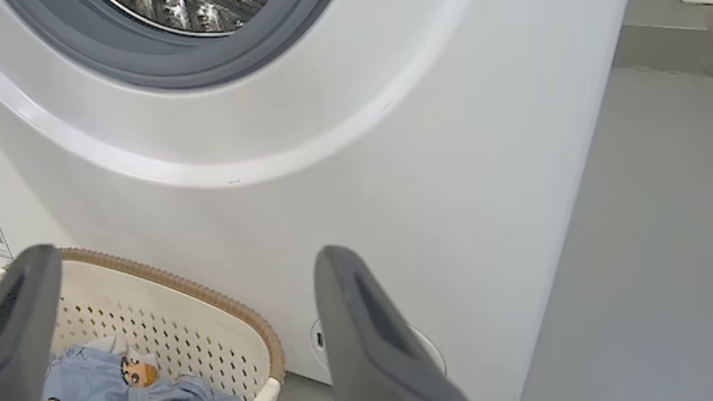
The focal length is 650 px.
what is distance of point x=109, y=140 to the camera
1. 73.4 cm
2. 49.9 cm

2.

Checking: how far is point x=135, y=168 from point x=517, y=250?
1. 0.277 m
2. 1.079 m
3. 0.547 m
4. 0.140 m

1.

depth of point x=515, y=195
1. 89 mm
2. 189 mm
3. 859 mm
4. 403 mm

4.

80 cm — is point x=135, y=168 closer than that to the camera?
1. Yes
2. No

1.

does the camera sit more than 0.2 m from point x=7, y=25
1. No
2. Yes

2.

